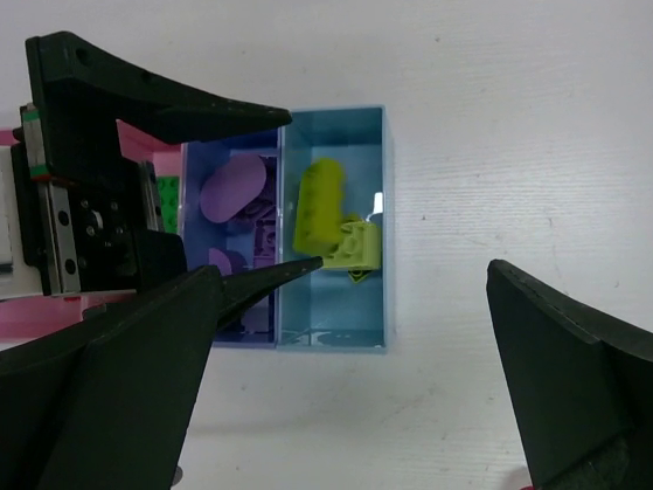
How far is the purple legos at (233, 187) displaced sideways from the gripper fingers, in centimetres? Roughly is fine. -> left 9
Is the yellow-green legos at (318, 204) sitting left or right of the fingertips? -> left
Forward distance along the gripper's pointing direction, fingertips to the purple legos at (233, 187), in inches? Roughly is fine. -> 6
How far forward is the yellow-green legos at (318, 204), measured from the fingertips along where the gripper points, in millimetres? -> 134
